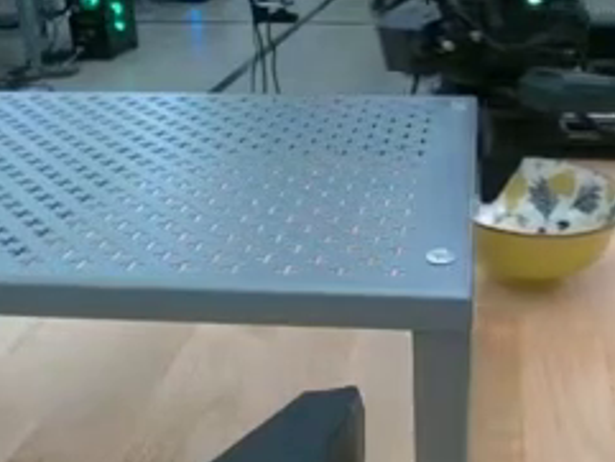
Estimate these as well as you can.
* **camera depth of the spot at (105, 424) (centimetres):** 43.1
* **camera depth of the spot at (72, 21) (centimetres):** 418.3
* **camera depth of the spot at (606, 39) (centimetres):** 105.0
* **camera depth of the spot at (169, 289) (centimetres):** 24.9
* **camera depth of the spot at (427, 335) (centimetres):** 23.7
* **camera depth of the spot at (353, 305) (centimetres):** 23.9
